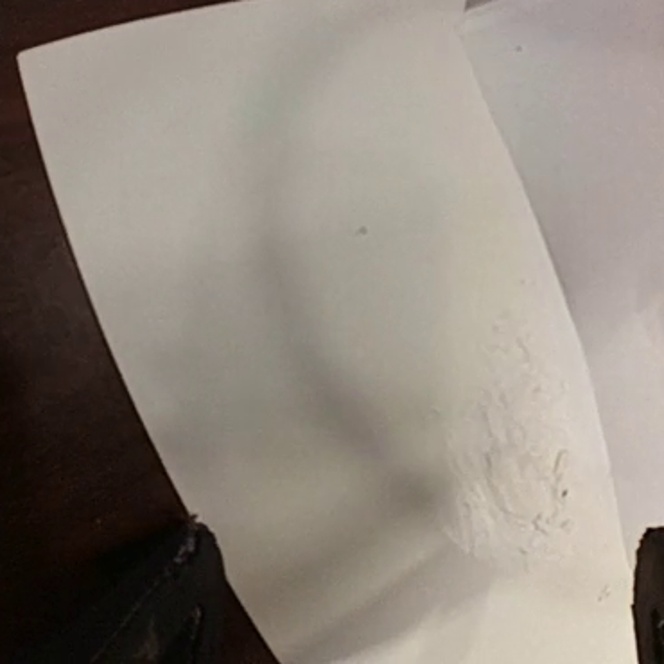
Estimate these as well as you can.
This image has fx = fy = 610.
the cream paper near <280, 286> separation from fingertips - 58 mm
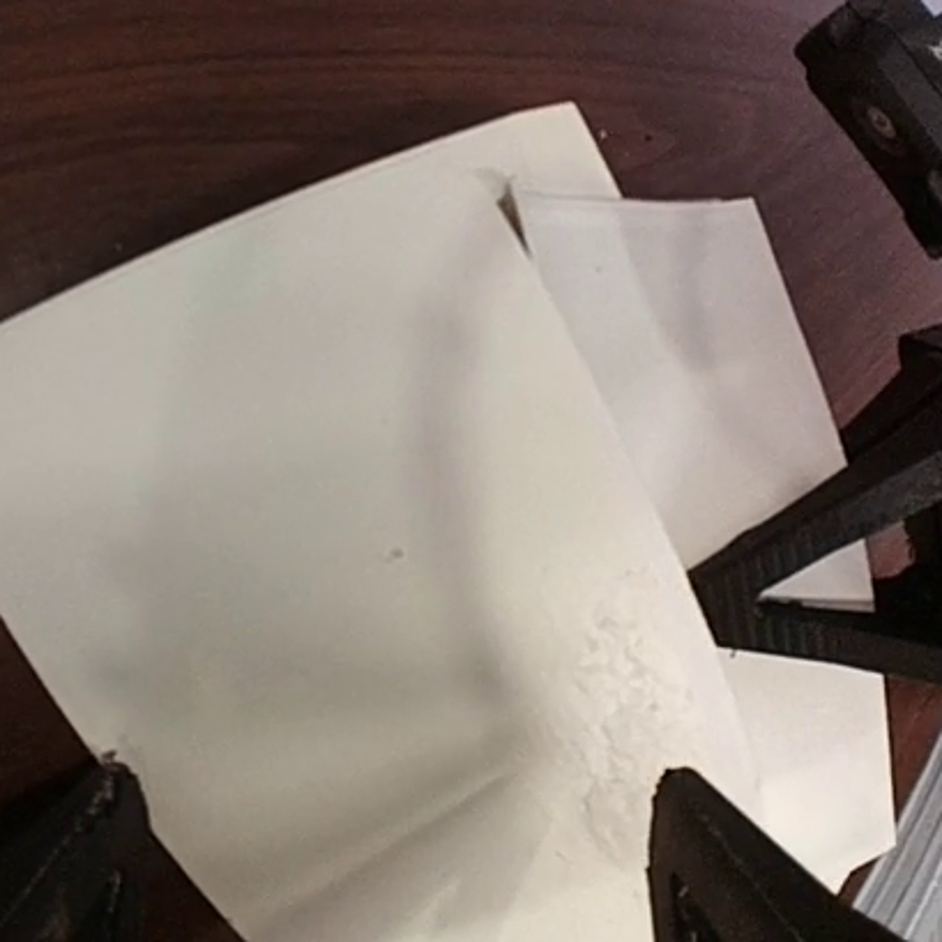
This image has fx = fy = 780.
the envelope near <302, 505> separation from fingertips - 44 mm
